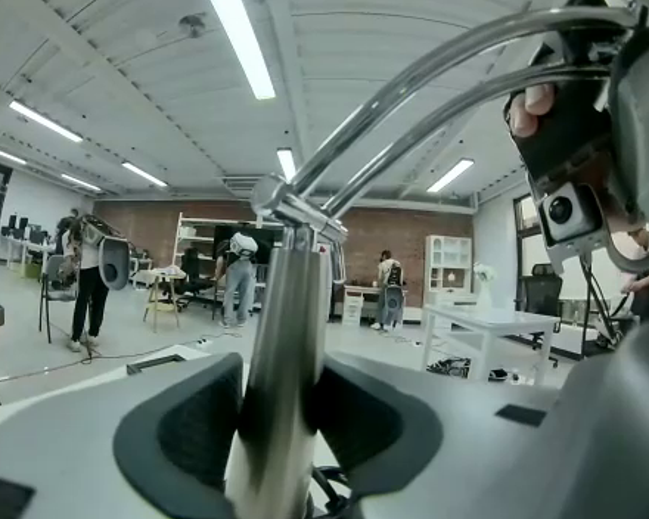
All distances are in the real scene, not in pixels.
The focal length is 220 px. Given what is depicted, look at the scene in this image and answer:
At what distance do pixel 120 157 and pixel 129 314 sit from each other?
3232 mm

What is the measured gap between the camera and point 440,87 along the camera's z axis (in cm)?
189.8

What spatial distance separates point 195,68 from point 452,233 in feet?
18.207

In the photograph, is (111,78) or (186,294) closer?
(111,78)

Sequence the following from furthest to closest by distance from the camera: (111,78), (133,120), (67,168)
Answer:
1. (67,168)
2. (133,120)
3. (111,78)

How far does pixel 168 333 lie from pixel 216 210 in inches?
121.24

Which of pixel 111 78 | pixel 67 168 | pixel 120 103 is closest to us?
pixel 111 78

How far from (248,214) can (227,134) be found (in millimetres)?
1926

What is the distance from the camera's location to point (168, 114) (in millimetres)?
2146

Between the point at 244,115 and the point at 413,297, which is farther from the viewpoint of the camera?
the point at 413,297

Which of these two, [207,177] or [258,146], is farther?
[207,177]

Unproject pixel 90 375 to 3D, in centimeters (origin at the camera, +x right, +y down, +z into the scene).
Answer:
(-170.3, 97.3, 102.1)

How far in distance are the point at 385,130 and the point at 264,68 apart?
1923mm

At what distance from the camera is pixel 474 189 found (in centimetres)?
448.5

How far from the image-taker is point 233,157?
3.543 meters

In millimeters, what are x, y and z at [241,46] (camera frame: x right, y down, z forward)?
(-505, -1526, 1099)

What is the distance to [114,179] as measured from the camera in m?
3.539

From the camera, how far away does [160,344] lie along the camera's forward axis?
188.2 centimetres

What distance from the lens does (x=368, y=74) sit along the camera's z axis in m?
1.802

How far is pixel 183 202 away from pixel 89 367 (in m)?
4.202

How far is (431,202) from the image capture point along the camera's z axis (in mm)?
4798

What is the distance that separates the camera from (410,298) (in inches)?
190.42

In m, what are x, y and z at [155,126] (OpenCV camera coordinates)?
(-2.378, -1.968, 2.283)
